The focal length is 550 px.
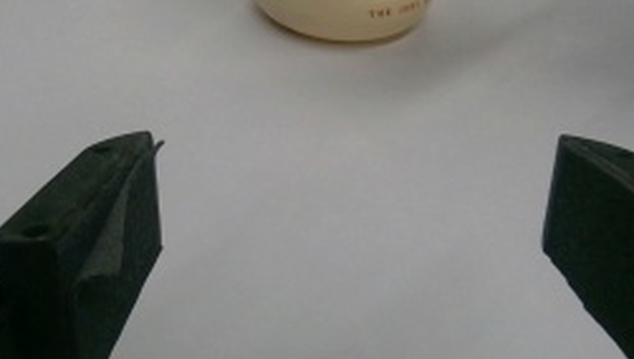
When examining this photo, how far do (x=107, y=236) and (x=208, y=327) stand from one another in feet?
0.293

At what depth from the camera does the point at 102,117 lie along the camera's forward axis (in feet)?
0.740

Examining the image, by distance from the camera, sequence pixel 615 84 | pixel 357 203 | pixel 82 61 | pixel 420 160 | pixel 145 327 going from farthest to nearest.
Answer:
pixel 615 84 → pixel 82 61 → pixel 420 160 → pixel 357 203 → pixel 145 327

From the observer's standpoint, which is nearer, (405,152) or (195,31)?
(405,152)

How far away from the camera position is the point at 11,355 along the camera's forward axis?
0.220 ft

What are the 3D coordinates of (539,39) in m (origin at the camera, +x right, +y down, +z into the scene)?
(0.126, -0.080, 0.311)

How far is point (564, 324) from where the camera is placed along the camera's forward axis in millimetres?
173

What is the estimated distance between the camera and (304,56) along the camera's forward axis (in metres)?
0.275

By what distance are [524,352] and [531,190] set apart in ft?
0.240

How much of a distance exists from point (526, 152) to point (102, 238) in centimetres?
19.8

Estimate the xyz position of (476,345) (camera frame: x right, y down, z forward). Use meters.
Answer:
(0.046, 0.048, 0.165)

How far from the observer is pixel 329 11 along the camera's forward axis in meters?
0.266

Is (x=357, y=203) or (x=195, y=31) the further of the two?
(x=195, y=31)

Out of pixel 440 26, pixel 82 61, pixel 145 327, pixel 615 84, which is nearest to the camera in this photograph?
pixel 145 327

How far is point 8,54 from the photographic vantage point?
0.835ft

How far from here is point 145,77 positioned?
25.0 cm

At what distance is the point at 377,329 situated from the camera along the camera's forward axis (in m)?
0.165

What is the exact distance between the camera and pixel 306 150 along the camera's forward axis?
0.726 ft

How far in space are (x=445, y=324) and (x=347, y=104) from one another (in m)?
0.113

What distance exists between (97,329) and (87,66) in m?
0.208

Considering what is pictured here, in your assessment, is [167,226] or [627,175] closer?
[627,175]

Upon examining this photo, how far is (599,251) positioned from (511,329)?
0.301ft

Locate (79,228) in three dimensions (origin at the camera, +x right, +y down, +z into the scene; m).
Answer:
(-0.030, 0.006, 0.070)
